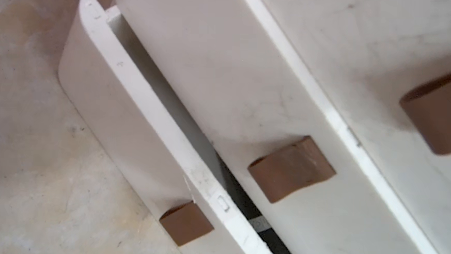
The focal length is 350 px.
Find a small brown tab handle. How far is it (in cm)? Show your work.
Pixel: (294, 168)
Endpoints: (258, 184), (323, 155)
Apparent size = √((323 - 258)² + (184 - 155)²) = 71 px
Actual size ≈ 3.4 cm
Distance from the camera = focal length × actual size / apparent size = 350 × 3.4 / 71 = 16.8 cm
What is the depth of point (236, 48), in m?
0.156
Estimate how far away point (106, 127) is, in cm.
22.8
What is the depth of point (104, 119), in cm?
22.5
